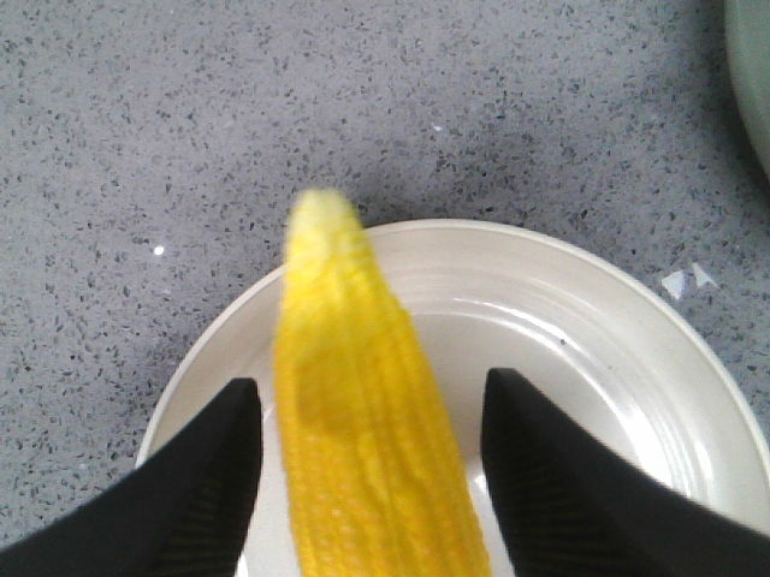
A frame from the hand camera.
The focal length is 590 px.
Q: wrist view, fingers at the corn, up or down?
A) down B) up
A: A
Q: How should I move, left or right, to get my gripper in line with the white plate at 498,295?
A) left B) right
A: B
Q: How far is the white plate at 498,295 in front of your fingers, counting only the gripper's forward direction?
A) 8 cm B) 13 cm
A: A
